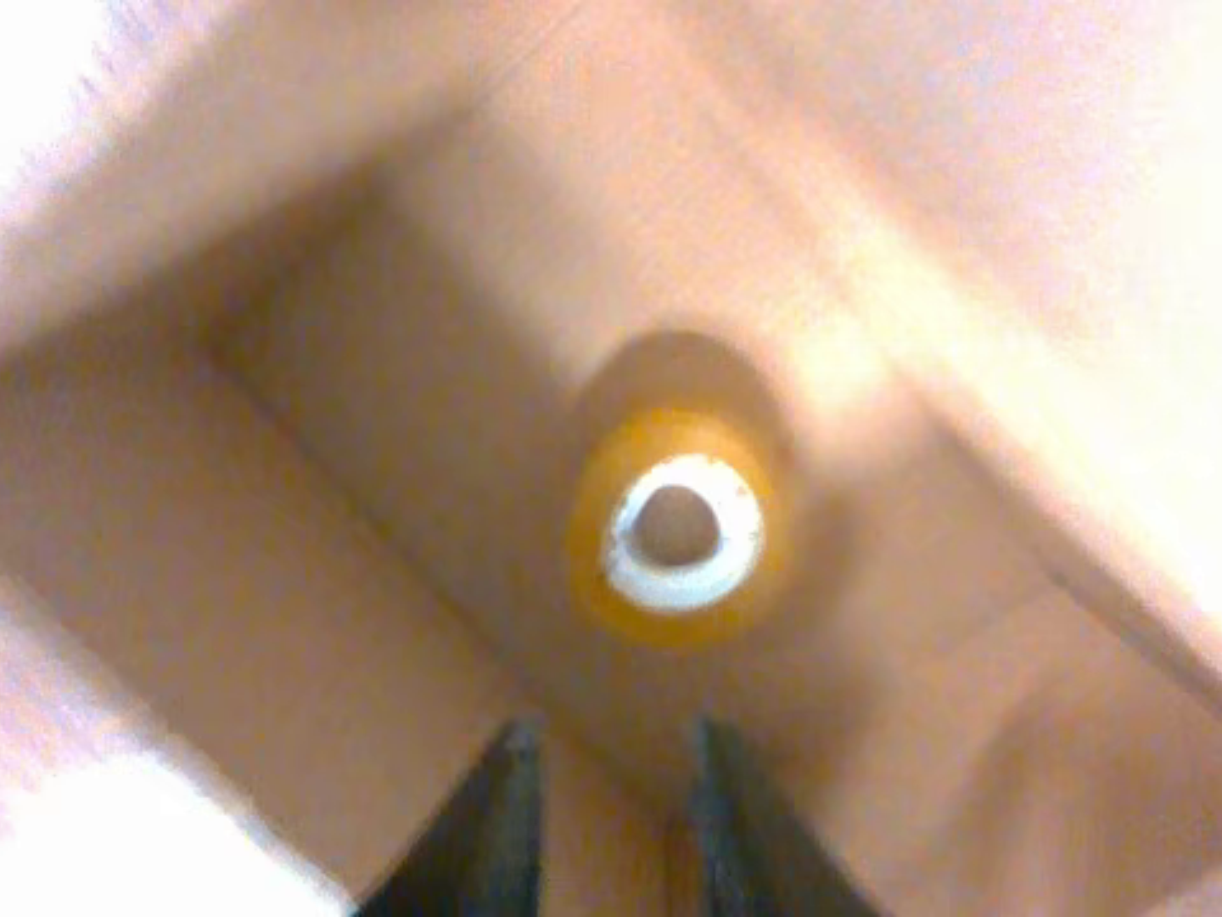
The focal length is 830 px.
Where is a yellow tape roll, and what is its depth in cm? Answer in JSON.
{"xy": [673, 607], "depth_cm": 21.8}
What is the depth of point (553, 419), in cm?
21.2
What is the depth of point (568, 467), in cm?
21.5
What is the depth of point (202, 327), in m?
0.20
